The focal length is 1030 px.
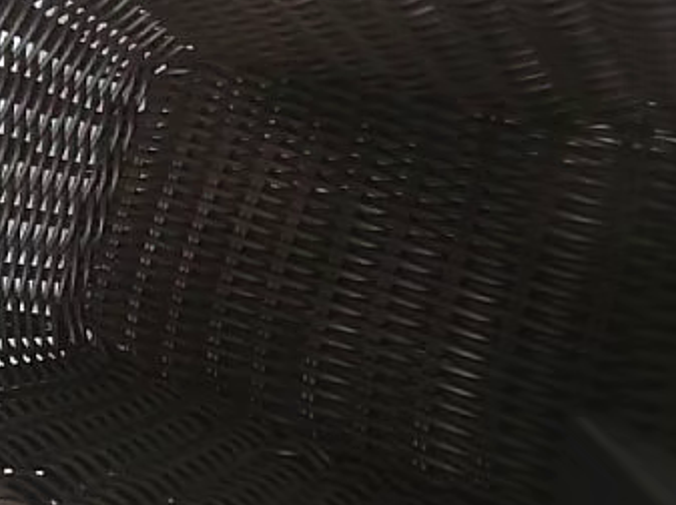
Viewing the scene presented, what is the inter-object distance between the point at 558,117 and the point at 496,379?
0.274 ft

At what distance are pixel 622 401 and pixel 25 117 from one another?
0.752 feet

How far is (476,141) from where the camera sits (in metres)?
0.341

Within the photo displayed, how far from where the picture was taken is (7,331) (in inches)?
14.92

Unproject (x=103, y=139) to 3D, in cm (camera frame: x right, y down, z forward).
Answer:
(-9.3, -4.5, 40.2)

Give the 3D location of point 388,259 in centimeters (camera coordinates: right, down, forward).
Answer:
(1.6, 0.2, 34.4)

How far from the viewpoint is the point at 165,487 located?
1.007ft

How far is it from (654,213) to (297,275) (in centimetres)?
11.7

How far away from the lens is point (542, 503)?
30.4 centimetres

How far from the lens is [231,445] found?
0.339 metres

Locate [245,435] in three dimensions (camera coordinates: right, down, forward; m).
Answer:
(-0.031, 0.062, 0.346)

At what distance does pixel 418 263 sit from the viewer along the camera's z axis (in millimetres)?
339

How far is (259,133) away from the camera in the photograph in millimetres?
381

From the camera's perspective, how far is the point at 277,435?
346 mm

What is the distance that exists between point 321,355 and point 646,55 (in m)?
0.140

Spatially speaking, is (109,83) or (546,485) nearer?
(546,485)

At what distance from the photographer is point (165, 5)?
0.364 metres

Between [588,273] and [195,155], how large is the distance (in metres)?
0.156

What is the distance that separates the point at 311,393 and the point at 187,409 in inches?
1.83
